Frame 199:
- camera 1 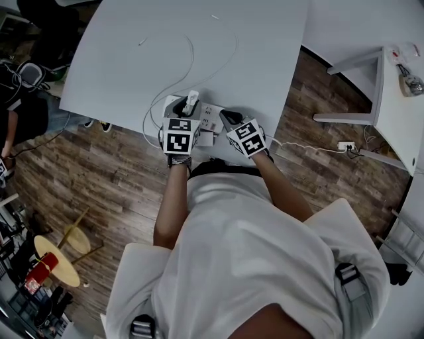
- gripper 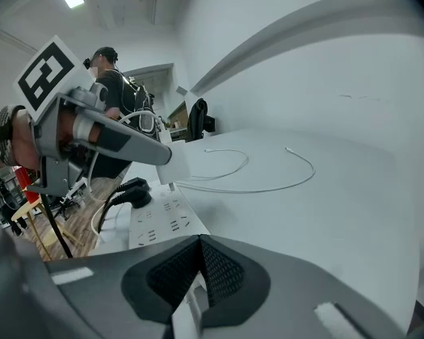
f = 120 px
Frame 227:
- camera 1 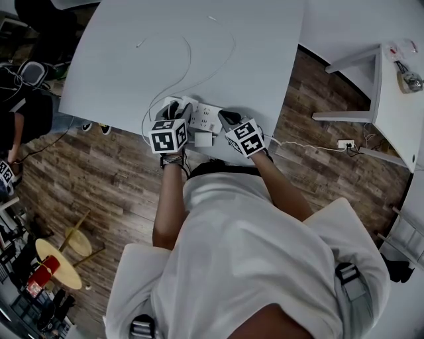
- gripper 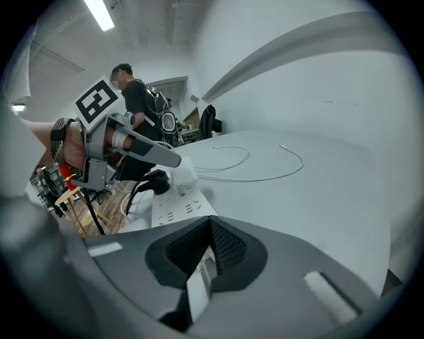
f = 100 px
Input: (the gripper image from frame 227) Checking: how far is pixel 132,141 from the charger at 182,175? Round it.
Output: Looks like 0.10 metres.
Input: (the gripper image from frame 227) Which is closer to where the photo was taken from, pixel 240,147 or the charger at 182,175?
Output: The charger at 182,175 sits closer.
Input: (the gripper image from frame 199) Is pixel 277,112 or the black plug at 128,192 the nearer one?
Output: The black plug at 128,192 sits closer.
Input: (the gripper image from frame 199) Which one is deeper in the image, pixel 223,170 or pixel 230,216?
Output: My answer is pixel 223,170.
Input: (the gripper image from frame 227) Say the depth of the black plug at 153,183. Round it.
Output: The black plug at 153,183 sits about 0.19 metres away.
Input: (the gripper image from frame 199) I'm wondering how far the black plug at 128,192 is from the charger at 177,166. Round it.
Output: I'd say 0.10 metres.
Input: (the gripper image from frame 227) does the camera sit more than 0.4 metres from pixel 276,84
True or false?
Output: true
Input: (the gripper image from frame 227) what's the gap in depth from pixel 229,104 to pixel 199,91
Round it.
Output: Roughly 0.64 metres farther from the camera.
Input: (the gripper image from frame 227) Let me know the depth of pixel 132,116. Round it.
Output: Depth: 0.15 metres.
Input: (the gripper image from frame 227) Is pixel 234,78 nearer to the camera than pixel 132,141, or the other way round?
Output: It's pixel 132,141.
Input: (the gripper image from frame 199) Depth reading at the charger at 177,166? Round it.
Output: 0.16 metres or so.
